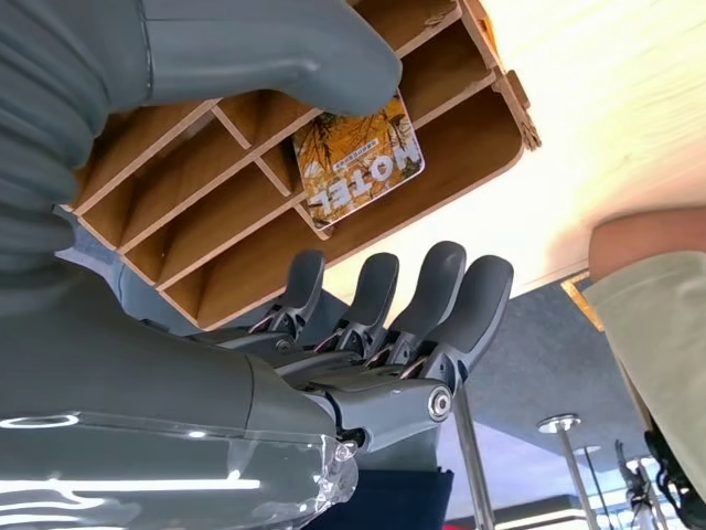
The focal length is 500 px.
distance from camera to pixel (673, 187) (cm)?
40.6

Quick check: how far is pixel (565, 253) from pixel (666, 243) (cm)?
9.4

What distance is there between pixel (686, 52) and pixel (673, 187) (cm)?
13.8

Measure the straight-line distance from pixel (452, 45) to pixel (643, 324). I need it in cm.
30.5

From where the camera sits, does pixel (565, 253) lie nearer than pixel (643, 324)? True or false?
False

